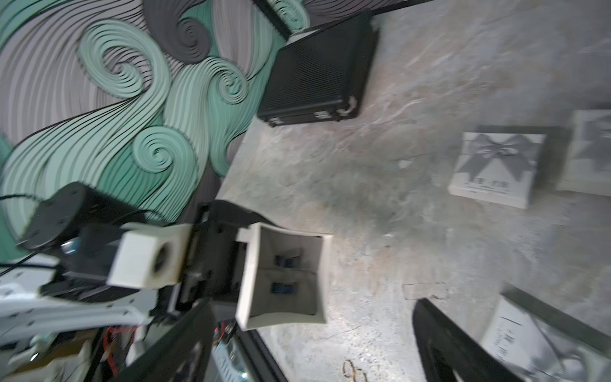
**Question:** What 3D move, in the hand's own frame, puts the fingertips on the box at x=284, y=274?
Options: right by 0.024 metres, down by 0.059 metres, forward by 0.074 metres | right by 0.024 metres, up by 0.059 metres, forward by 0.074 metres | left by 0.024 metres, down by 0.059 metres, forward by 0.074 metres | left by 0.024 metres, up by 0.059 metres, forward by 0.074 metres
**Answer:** left by 0.024 metres, down by 0.059 metres, forward by 0.074 metres

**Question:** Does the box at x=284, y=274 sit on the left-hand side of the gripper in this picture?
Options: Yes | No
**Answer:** Yes

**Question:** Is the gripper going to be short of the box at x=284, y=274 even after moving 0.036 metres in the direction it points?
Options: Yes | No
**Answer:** Yes

